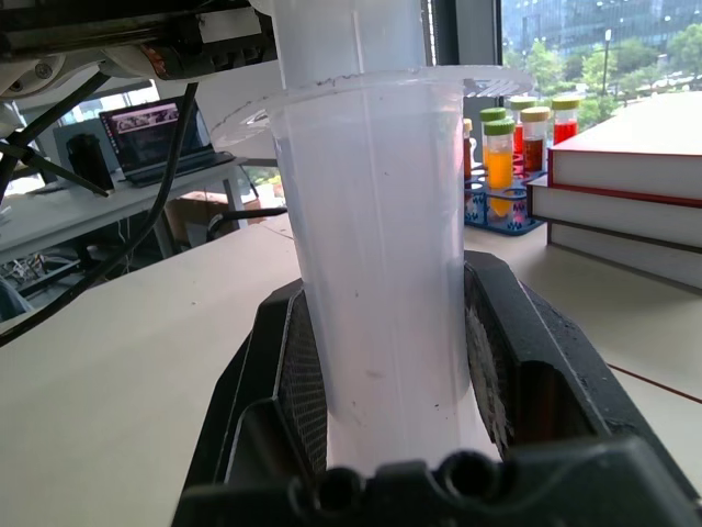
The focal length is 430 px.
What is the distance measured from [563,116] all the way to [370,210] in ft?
1.719

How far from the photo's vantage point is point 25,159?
193mm

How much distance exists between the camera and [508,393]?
6.3 centimetres

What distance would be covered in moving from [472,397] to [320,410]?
3.2cm

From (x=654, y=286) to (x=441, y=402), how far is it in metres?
0.372

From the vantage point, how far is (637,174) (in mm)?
328

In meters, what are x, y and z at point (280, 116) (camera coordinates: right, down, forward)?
(-0.011, -0.025, 0.073)

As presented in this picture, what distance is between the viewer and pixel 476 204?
20.42 inches

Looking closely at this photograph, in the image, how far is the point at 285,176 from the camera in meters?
0.079

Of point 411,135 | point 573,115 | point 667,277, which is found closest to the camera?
point 411,135

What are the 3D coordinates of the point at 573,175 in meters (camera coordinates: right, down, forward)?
(0.195, -0.074, 0.370)

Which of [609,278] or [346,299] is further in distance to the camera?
[609,278]

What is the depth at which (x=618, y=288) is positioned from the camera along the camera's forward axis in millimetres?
369

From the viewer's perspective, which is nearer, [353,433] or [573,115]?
[353,433]

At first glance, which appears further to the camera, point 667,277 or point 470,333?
point 667,277

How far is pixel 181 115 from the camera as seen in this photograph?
218 mm

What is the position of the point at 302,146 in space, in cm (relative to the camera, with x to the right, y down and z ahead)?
(-0.7, -2.0, 7.3)

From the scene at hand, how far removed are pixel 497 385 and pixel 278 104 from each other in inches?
2.26

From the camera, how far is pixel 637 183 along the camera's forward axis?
12.98 inches

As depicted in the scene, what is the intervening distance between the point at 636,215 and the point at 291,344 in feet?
1.175

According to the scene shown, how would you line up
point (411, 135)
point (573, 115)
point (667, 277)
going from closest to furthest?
point (411, 135) < point (667, 277) < point (573, 115)

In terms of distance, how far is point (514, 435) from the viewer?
6.4 centimetres
